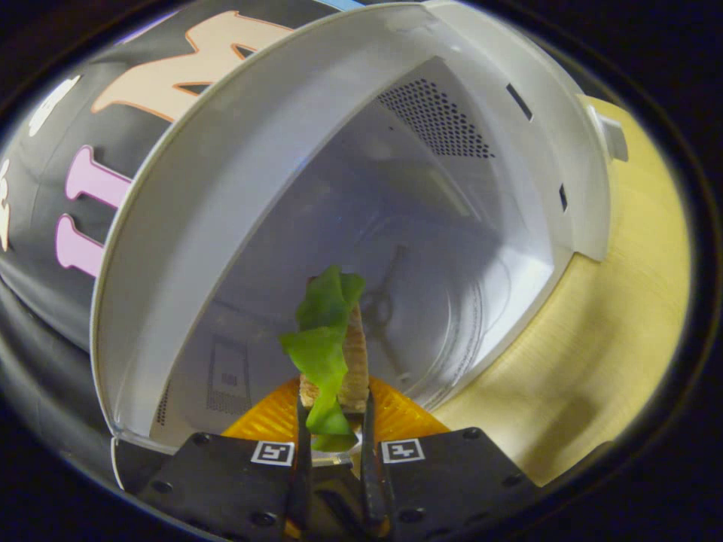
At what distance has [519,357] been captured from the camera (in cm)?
16.5

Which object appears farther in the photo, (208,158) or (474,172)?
(474,172)

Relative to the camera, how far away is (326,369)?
9.7 centimetres

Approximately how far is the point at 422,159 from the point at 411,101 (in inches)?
2.60

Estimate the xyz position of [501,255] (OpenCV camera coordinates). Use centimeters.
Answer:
(12.4, -1.6, 18.9)

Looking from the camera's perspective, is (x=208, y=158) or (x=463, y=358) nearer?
(x=208, y=158)

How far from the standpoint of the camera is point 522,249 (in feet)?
0.548

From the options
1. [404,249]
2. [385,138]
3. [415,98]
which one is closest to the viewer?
[415,98]

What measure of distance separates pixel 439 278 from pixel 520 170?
0.147m

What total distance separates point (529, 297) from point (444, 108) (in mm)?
156

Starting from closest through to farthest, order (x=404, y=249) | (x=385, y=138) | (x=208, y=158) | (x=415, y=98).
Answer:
(x=208, y=158) < (x=415, y=98) < (x=385, y=138) < (x=404, y=249)

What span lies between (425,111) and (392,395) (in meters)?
0.166

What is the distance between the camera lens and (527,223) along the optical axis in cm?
13.0

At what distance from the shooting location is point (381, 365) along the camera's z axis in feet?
0.689

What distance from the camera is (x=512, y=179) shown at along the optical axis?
4.12 inches

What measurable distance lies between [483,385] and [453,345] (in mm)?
58

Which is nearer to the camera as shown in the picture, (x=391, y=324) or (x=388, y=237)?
(x=391, y=324)

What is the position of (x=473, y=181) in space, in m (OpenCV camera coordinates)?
(0.076, -0.066, 0.139)

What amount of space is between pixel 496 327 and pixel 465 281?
57 mm

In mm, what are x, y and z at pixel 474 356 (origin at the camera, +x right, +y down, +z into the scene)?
(89, 73, 161)

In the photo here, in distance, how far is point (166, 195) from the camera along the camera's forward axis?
1.59 inches

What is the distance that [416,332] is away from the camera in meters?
0.207

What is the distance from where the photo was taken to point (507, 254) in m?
0.184
